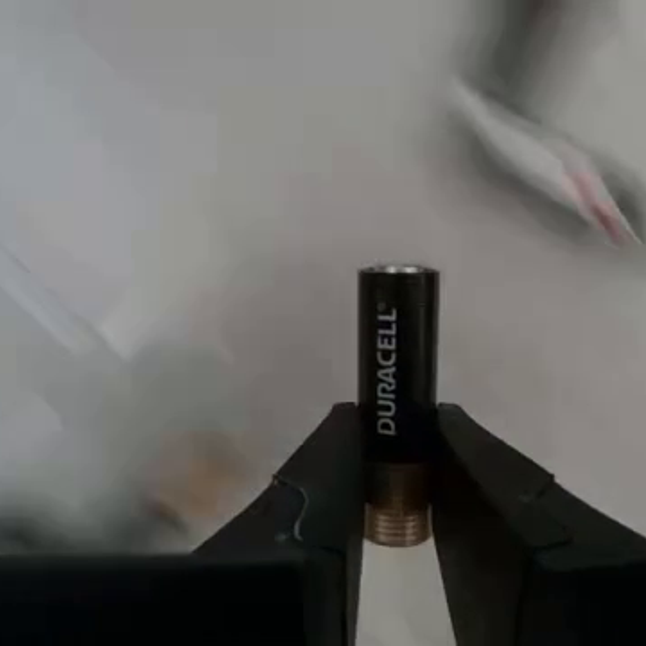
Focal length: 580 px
<question>What is the maximum extent of the battery at (397, 395)?
a: 2.2 cm
b: 1.6 cm
c: 3.2 cm
d: 4.5 cm</question>
<answer>d</answer>
<question>gripper aperture needed for the battery at (397, 395)?</question>
<answer>1.2 cm</answer>
